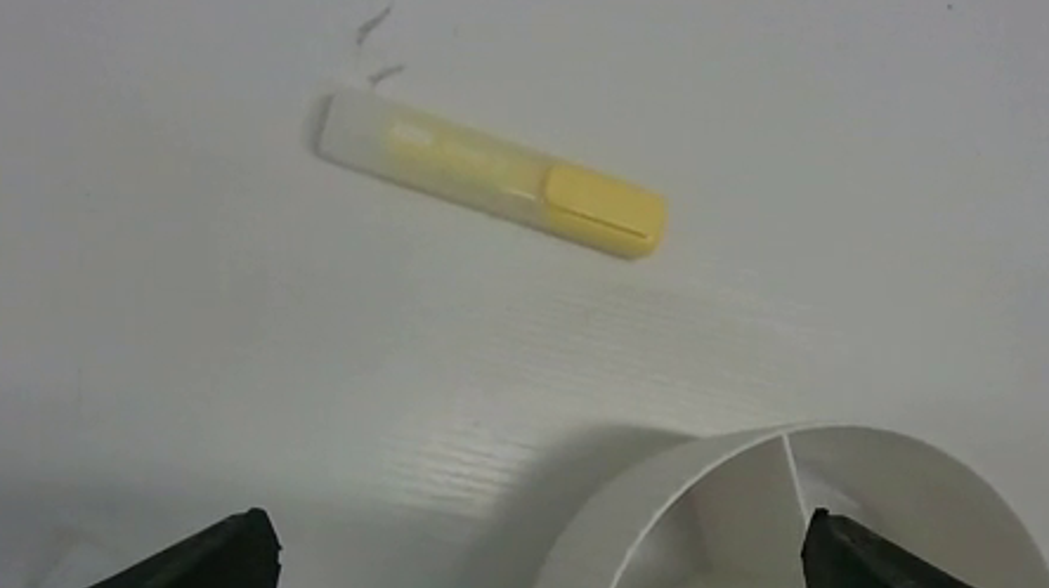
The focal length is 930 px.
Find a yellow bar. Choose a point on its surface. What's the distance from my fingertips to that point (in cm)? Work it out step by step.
Where the fingertips would meet: pixel (536, 536), depth: about 14.9 cm
Yellow bar: pixel (492, 178), depth: about 30.9 cm
Ahead = object depth - fingertip depth = 30.9 - 14.9 = 16.0 cm
Right of the fingertips: about -2.2 cm
Down from the fingertips: about -10.0 cm
Straight-line distance = sqrt(ahead^2 + right^2 + down^2) = sqrt(16.0^2 + (-2.2)^2 + (-10.0)^2) = 19.0 cm
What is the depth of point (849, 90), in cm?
36.1
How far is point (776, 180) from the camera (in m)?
0.348
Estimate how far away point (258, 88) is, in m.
0.296
